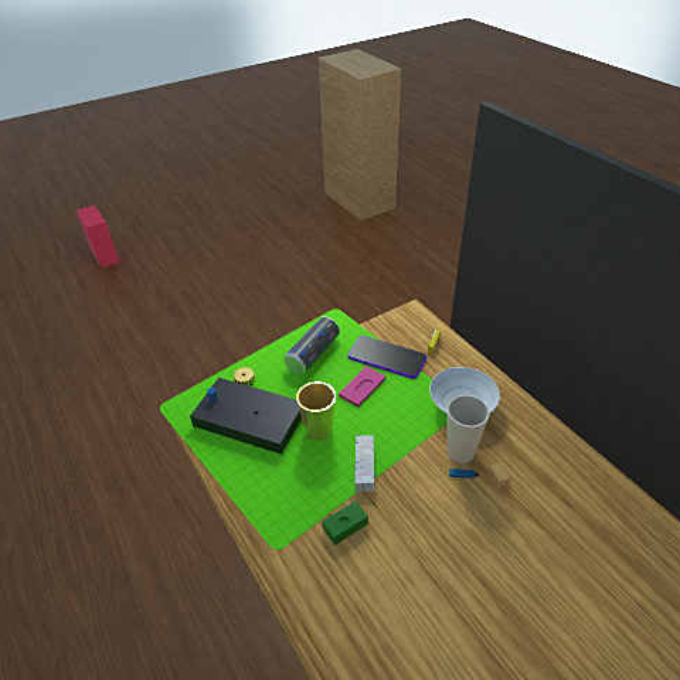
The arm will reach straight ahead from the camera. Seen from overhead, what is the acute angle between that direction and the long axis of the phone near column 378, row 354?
63 deg.
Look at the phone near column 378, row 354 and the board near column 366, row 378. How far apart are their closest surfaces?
10 mm.
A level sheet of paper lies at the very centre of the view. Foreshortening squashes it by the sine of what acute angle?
43 deg.
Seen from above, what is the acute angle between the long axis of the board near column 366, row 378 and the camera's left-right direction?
53 deg.
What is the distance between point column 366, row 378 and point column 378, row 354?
73 mm.
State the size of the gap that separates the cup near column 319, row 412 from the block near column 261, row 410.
13 mm.
